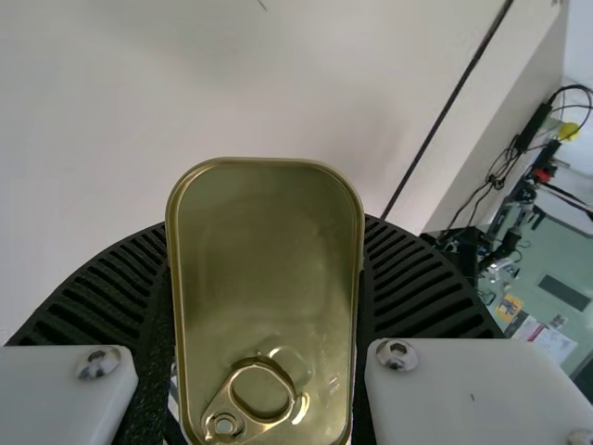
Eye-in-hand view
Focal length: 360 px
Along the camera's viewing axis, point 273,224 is 107 millimeters out.
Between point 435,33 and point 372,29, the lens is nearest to point 372,29.
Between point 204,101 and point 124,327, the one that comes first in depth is point 124,327.
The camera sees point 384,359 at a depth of 65 millimeters.
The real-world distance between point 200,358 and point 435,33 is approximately 442 millimeters.
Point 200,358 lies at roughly 107 millimeters from the camera.
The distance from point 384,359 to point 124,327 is 58 millimeters.
